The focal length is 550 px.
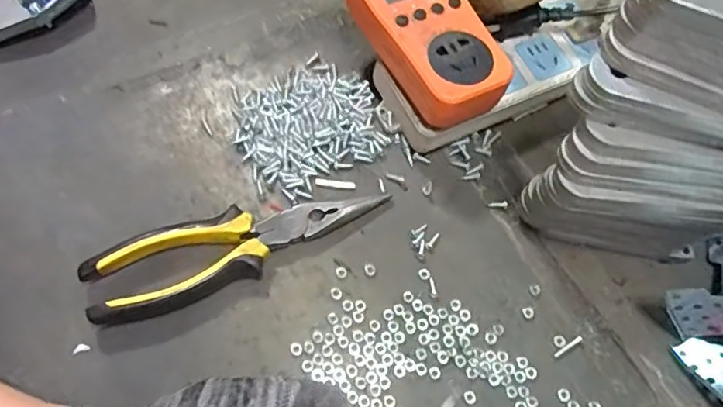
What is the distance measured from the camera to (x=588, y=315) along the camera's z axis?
353mm

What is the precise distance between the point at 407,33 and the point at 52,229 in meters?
0.260

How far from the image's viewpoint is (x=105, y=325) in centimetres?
33.4

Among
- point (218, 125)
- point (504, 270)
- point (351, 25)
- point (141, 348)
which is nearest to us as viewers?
point (141, 348)

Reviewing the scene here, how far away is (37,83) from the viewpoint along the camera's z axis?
0.407 metres

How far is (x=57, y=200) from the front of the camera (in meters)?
0.363

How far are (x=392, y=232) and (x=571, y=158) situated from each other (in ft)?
0.410

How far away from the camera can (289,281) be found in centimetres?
35.4

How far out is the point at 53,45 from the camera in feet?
1.402

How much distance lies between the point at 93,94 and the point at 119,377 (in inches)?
8.18

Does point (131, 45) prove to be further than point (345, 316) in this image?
Yes

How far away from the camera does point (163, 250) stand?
35.0 cm

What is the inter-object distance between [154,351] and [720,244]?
0.381m

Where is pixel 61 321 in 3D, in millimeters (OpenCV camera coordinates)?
(-179, 70, 331)

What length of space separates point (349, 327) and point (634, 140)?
191mm

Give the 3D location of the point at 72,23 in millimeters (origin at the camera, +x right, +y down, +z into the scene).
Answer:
(-228, -142, 436)

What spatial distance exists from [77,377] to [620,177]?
12.86 inches

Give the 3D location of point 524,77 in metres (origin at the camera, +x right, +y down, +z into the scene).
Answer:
(0.115, -0.089, 0.393)

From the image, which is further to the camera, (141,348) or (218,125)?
(218,125)

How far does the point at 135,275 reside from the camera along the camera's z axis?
35.0 centimetres

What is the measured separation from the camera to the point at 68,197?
365 mm

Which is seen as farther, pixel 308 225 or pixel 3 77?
pixel 3 77

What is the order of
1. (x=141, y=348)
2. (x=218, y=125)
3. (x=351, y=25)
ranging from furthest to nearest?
(x=351, y=25) > (x=218, y=125) > (x=141, y=348)
